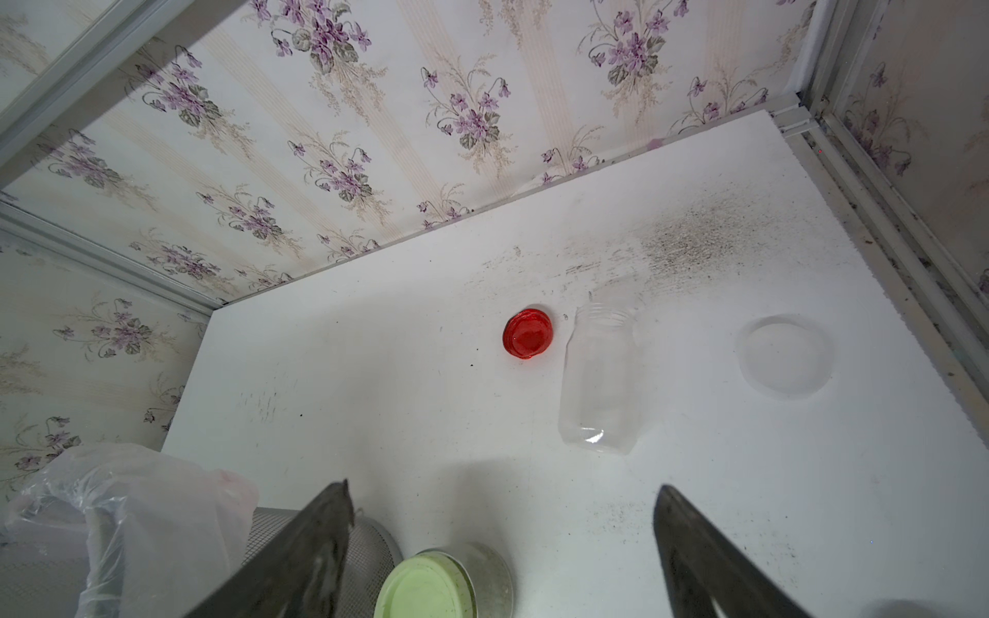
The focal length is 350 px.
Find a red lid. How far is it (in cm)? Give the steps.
Pixel: (527, 338)
Opposite edges: (503, 345), (550, 322)
Apparent size = √((550 - 503)² + (345 - 322)²) = 52 px
Real size ≈ 6.5 cm
Distance from the camera = focal length × real size / apparent size = 350 × 6.5 / 52 = 43.8 cm
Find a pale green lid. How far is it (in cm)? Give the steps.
Pixel: (427, 586)
Opposite edges: (383, 584), (469, 584)
Apparent size = 469 - 383 = 86 px
Real size ≈ 7.0 cm
Distance from the camera = focal length × real size / apparent size = 350 × 7.0 / 86 = 28.5 cm
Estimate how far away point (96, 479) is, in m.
0.218
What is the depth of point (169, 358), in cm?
75.4
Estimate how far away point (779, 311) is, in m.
0.346
